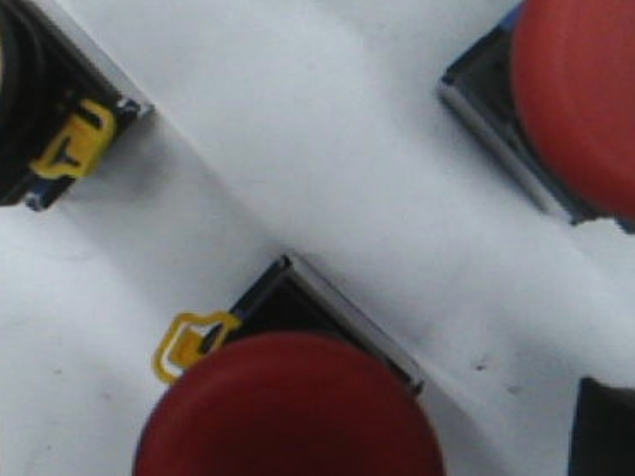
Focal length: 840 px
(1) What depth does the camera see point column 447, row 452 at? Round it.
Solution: The camera is 7 in from point column 447, row 452.
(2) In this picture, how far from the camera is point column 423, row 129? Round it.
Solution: Roughly 7 in.
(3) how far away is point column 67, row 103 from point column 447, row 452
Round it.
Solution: ~4 in
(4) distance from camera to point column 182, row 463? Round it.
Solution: 4 in.
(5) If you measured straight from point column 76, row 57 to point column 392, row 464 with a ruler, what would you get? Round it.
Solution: Close to 3 in.
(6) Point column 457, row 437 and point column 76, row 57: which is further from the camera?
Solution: Point column 457, row 437.
